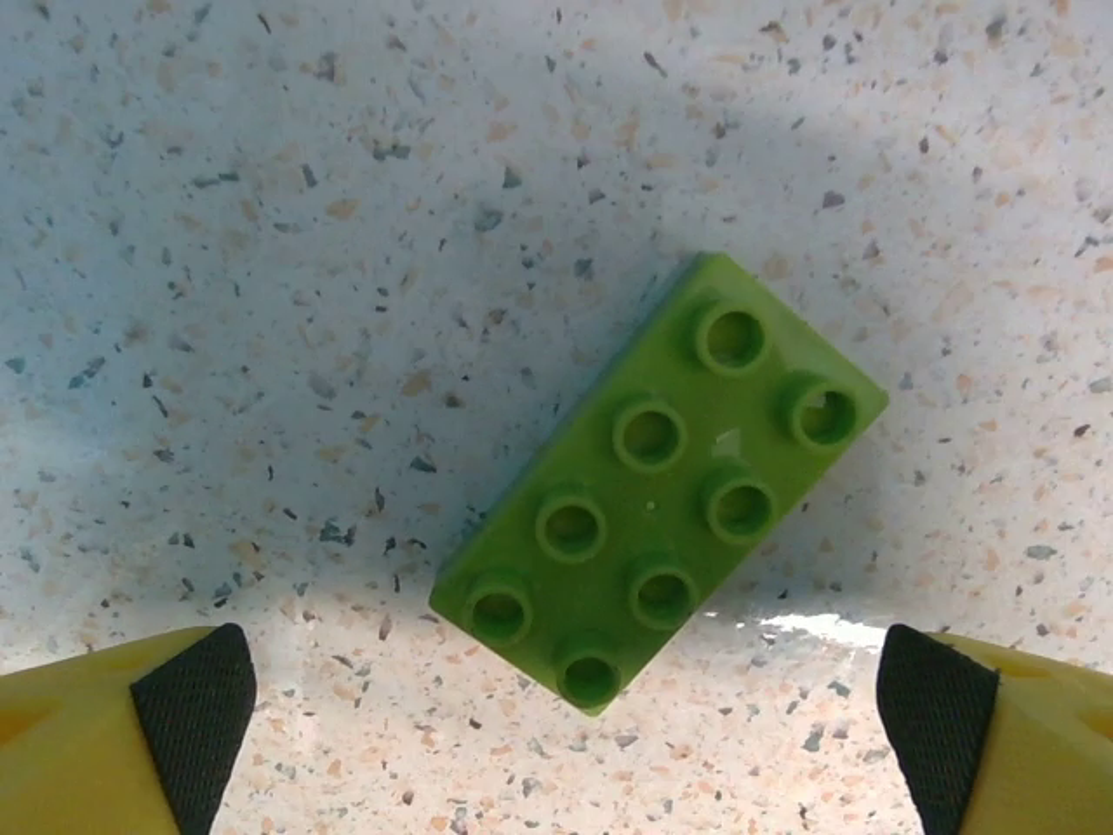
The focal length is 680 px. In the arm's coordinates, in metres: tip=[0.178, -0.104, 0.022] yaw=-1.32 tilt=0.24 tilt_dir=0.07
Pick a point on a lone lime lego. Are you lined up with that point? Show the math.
Lone lime lego: at (661, 480)
Where the gripper would land: (564, 646)
Error right in the picture ≈ 0.013 m
Error up in the picture ≈ 0.024 m
Picture right, in the arm's axes = (cos(yaw), sin(yaw)) = (cos(-1.32), sin(-1.32)) = (0.248, -0.969)
Picture up, in the arm's axes = (-sin(yaw), cos(yaw)) = (0.969, 0.248)
Move = error right × picture right + error up × picture up = 0.013 × (0.248, -0.969) + 0.024 × (0.969, 0.248) = (0.026, -0.007) m
New position = tip + move = (0.178, -0.104) + (0.026, -0.007) = (0.204, -0.111) m
Length of the move = √(0.026² + (-0.007)²) = 0.027 m
Lined up (within 0.02 m)? 0.027 ≥ 0.02, so no
